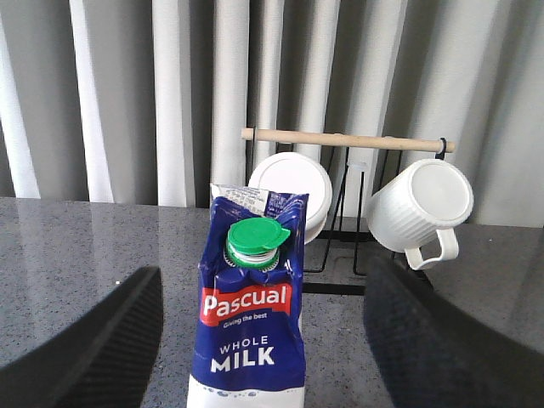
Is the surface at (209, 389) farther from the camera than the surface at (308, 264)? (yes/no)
No
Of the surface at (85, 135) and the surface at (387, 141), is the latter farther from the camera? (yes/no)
No
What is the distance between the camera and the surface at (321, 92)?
583 mm
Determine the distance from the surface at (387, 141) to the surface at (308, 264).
181 mm
